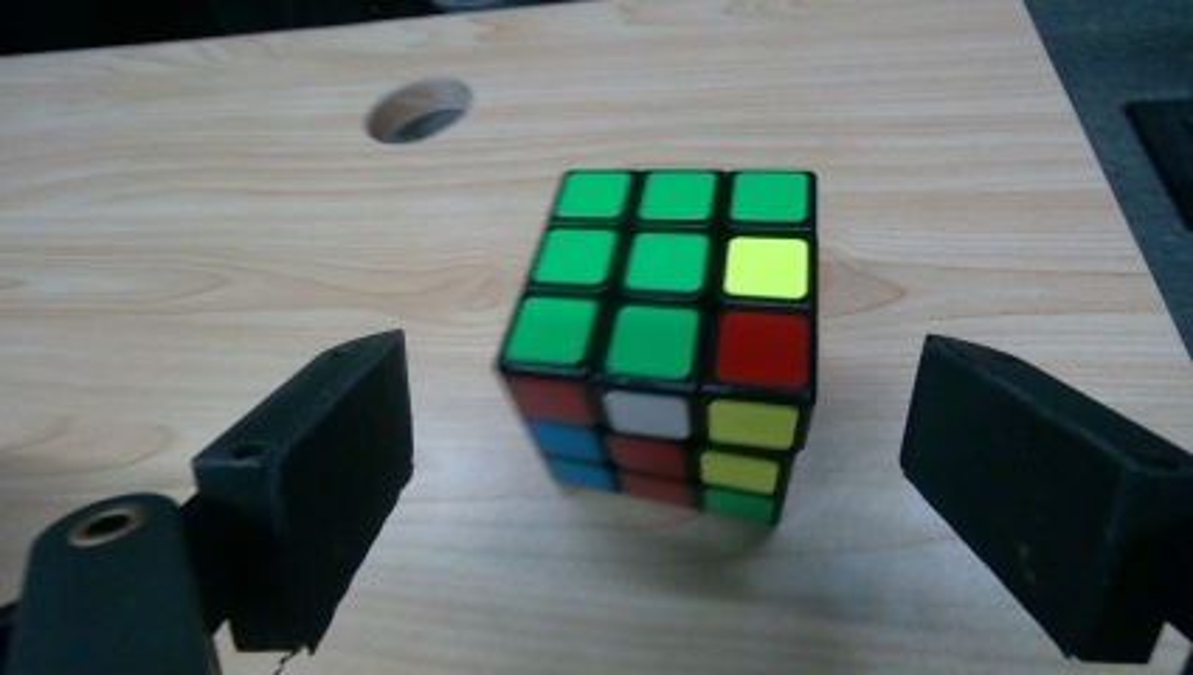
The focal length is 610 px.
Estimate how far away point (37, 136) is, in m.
0.323
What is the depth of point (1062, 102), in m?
0.206
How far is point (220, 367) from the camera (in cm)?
20.0
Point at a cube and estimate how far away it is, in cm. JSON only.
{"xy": [656, 358], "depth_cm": 10.6}
